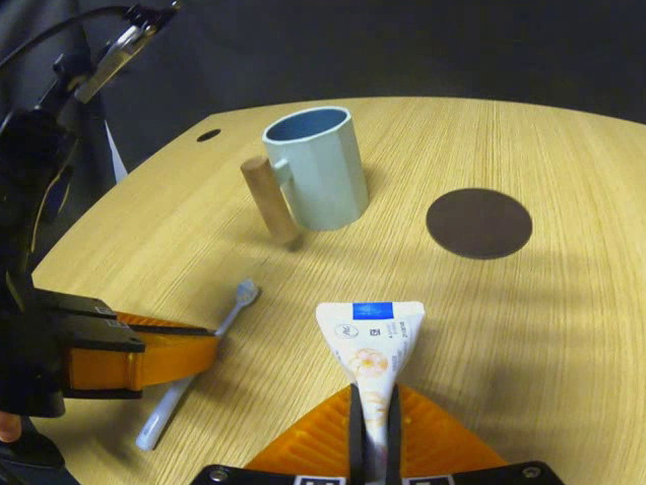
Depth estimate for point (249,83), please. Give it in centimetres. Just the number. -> 62.3
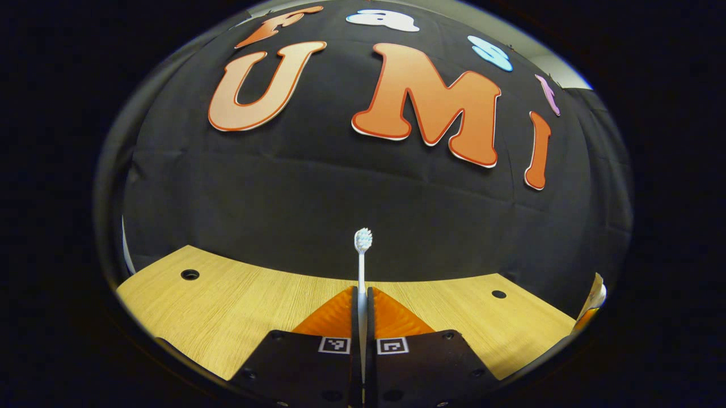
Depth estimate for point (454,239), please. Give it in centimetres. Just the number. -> 45.3
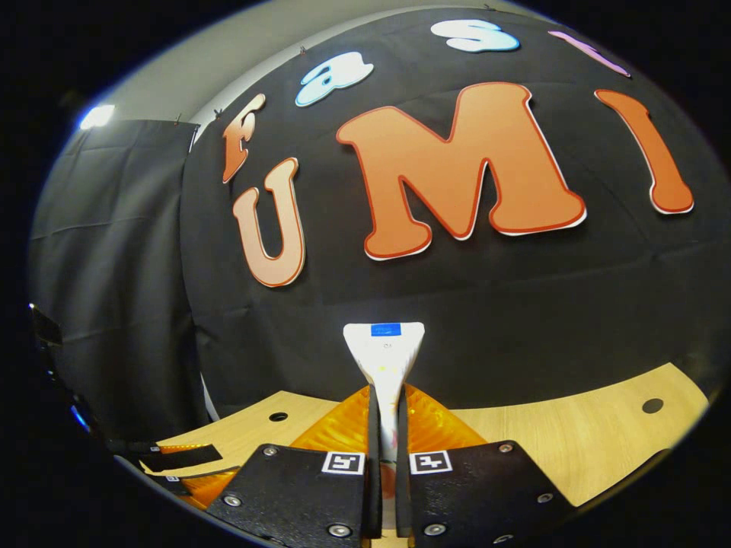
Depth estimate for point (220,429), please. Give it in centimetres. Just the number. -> 43.0
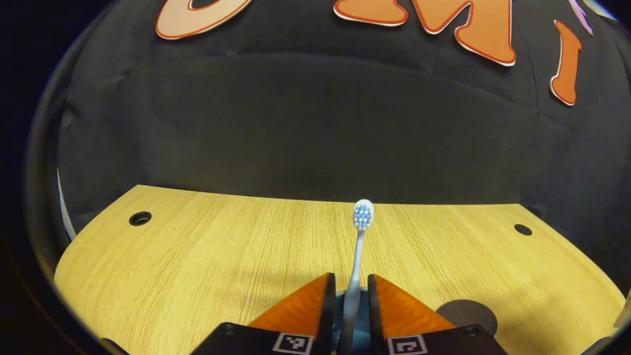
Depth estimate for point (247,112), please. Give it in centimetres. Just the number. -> 38.5
